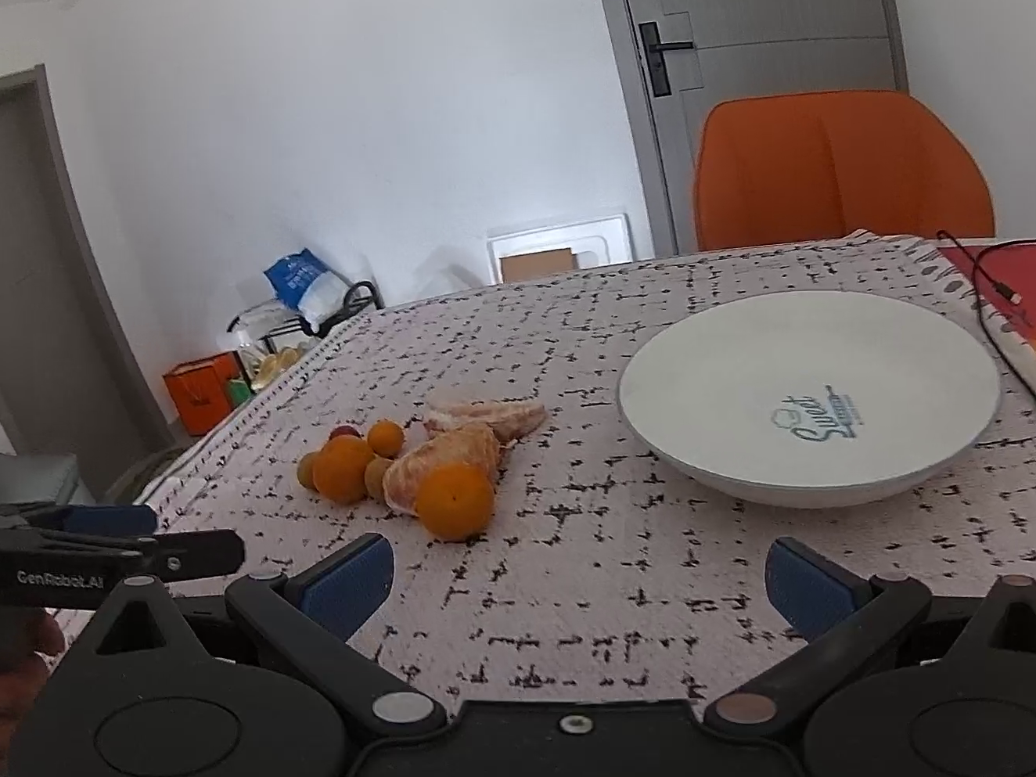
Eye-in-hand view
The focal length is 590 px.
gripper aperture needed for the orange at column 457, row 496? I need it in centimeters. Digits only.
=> 4.0
